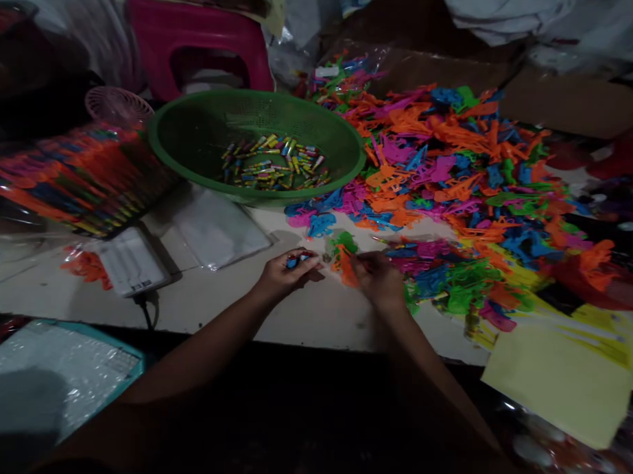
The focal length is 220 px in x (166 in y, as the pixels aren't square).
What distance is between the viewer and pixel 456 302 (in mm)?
386

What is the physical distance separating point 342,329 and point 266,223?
0.931ft

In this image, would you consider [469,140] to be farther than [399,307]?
Yes

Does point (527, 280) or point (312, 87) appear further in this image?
point (312, 87)

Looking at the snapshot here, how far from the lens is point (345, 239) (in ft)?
1.427

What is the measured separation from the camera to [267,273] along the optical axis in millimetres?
319

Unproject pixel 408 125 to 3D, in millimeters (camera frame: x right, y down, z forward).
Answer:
(176, -282, 426)

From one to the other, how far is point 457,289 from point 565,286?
24.3 cm

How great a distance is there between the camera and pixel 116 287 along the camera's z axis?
30.3 centimetres

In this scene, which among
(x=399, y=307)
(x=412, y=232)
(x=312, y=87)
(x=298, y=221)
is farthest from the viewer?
(x=312, y=87)

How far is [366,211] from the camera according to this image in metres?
0.484

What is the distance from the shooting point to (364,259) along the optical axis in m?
0.350

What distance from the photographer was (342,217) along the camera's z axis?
473 millimetres

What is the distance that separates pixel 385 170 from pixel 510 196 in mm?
244

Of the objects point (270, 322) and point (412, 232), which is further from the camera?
point (412, 232)

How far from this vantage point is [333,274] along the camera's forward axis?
0.395 meters

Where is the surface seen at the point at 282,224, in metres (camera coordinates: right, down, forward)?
(-0.070, -0.034, 0.439)

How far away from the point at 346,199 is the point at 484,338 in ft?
1.324

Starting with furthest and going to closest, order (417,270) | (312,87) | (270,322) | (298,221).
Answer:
1. (312,87)
2. (298,221)
3. (417,270)
4. (270,322)

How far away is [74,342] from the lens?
40.7 centimetres

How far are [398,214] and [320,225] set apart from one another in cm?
18.4

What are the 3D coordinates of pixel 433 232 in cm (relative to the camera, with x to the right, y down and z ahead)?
(25.8, -1.4, 49.7)

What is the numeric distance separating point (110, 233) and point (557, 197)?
2.576 feet
